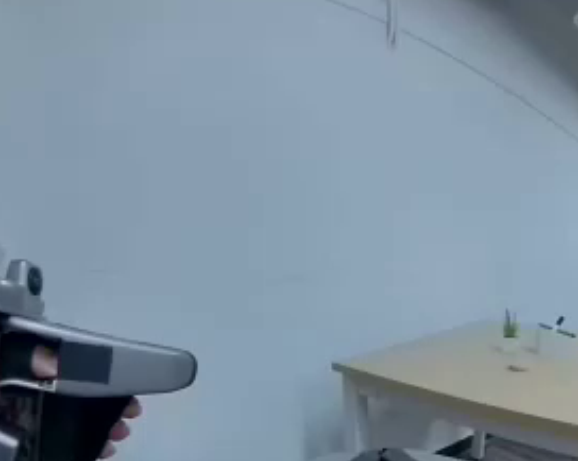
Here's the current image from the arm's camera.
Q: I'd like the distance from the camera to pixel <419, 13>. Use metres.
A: 1.491 metres.
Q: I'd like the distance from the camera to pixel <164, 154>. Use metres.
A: 1.039 metres.
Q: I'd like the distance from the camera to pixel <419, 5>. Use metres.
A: 1.503 metres.
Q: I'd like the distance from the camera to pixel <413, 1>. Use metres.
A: 1.488 metres.
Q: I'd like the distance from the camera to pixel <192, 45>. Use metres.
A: 1.102 metres.
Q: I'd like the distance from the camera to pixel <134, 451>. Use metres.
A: 0.871 metres.
